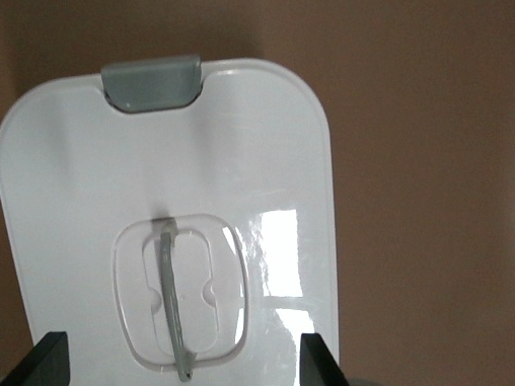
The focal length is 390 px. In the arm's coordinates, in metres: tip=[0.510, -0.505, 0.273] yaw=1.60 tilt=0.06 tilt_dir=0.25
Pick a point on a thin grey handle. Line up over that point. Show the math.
Thin grey handle: pixel (164, 248)
Where the gripper would land: (193, 270)
Error right in the image ≈ -0.020 m
Error up in the image ≈ 0.017 m
Image right, in the arm's axes = (cos(yaw), sin(yaw)) = (cos(1.60), sin(1.60)) = (-0.029, 1.000)
Image up, in the arm's axes = (-sin(yaw), cos(yaw)) = (-1.000, -0.029)
Move = error right × image right + error up × image up = -0.020 × (-0.029, 1.000) + 0.017 × (-1.000, -0.029) = (-0.016, -0.020) m
Target = tip + move = (0.510, -0.505) + (-0.016, -0.020) = (0.494, -0.525) m
Distance to move = √((-0.016)² + (-0.020)²) = 0.026 m
Lined up before moving (within 0.02 m)? 0.026 ≥ 0.02, so no
